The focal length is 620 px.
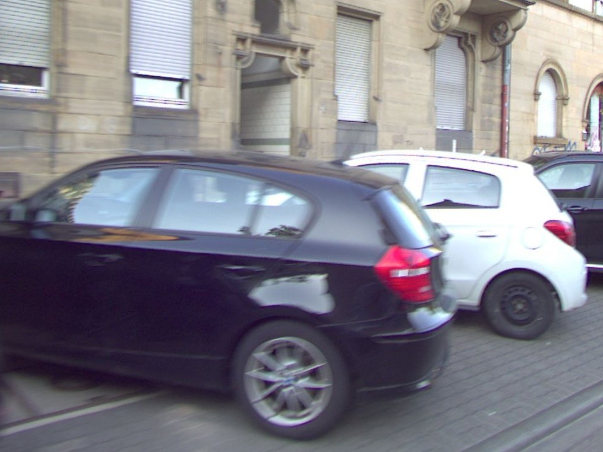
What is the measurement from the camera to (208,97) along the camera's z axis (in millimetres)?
9712

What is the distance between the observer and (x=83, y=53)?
8.32m

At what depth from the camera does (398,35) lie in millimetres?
12587

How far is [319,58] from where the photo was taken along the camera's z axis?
11.2m

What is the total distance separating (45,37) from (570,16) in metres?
14.8

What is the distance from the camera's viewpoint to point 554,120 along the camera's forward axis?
57.3ft

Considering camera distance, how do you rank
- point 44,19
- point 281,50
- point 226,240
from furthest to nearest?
point 281,50, point 44,19, point 226,240

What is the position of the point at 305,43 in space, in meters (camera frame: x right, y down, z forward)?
(0.08, -3.18, 10.95)

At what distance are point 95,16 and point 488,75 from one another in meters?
9.87

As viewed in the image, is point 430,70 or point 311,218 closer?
point 311,218

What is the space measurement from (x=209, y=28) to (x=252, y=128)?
3025 mm

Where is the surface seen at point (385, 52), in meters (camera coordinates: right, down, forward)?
(1.69, -3.38, 12.34)

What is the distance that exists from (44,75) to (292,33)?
4.38m

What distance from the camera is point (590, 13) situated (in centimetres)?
1793

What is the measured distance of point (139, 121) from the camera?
29.5 ft

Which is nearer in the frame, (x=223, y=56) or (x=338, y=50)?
(x=223, y=56)

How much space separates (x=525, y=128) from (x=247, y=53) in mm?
8996

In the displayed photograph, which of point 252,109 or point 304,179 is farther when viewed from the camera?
point 252,109

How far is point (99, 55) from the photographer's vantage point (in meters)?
8.47

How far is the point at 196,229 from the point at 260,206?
0.92 meters

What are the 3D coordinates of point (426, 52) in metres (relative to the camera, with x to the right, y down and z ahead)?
(2.71, -3.61, 13.19)

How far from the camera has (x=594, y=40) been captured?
1838 cm

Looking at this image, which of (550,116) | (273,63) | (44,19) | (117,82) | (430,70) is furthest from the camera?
(550,116)
